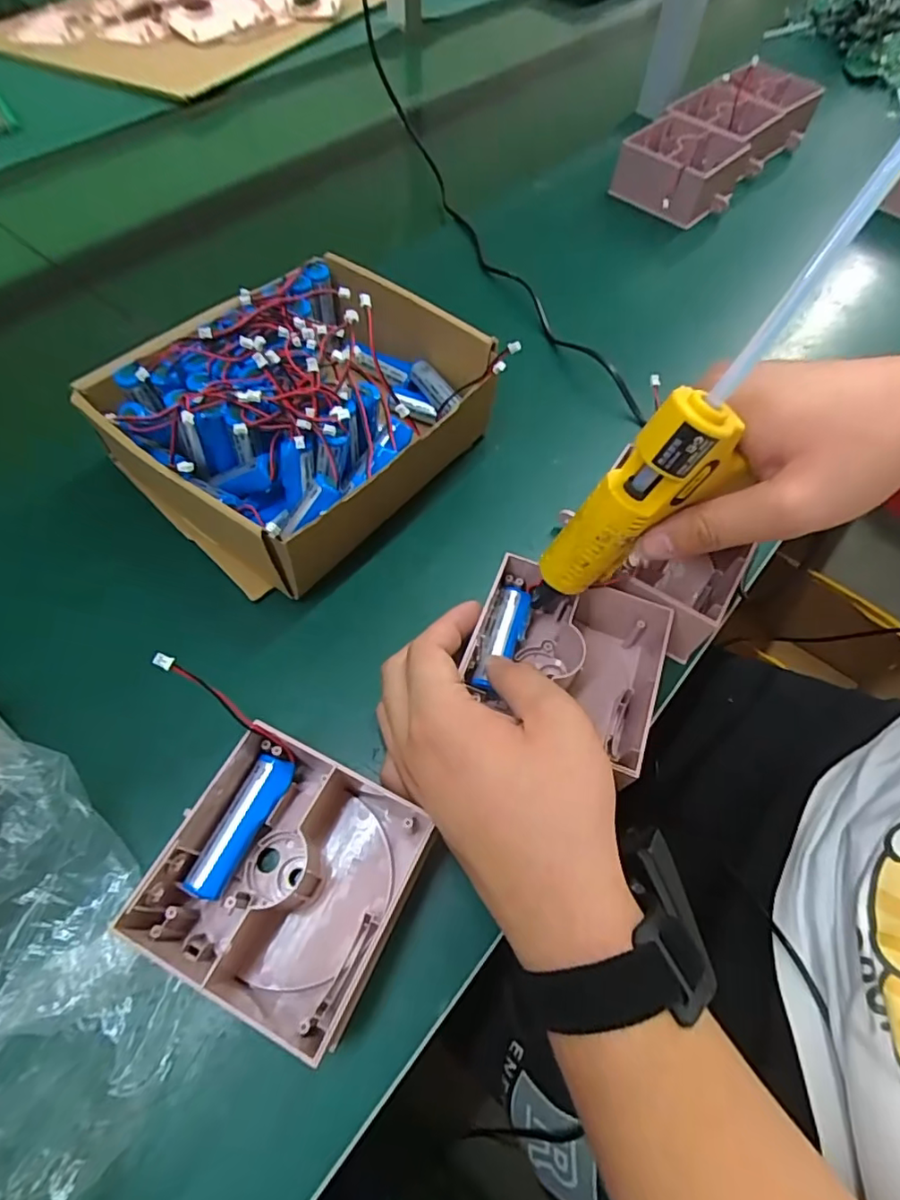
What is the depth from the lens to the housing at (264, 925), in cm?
26.8
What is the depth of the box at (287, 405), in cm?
39.1
